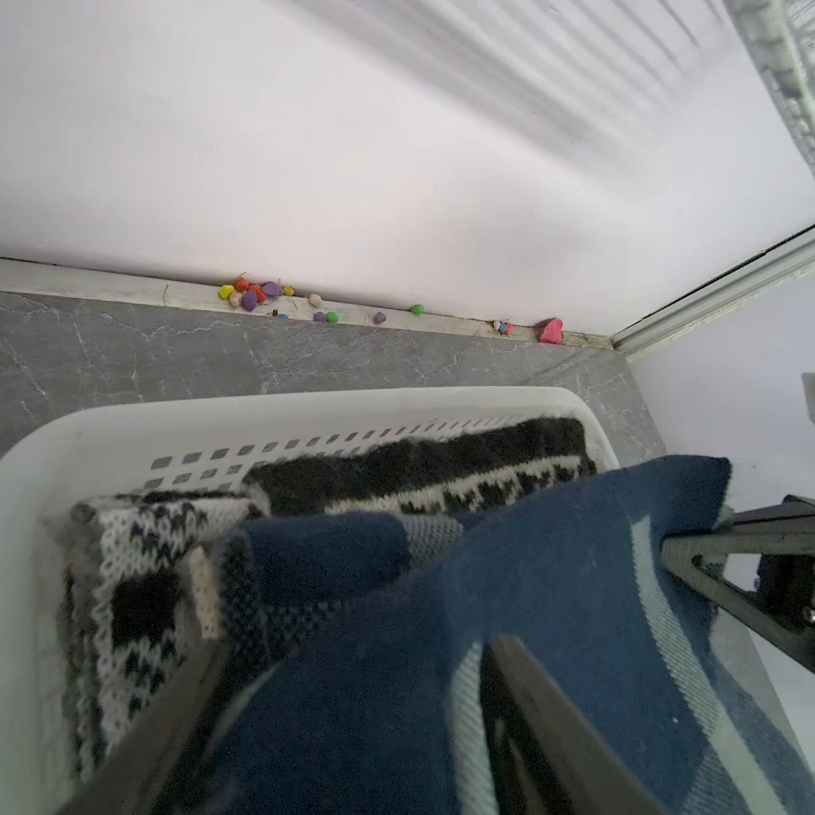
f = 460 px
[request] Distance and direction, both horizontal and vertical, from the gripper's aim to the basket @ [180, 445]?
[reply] 57 mm to the left / 6 mm up
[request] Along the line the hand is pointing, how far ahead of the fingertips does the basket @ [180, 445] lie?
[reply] 69 mm
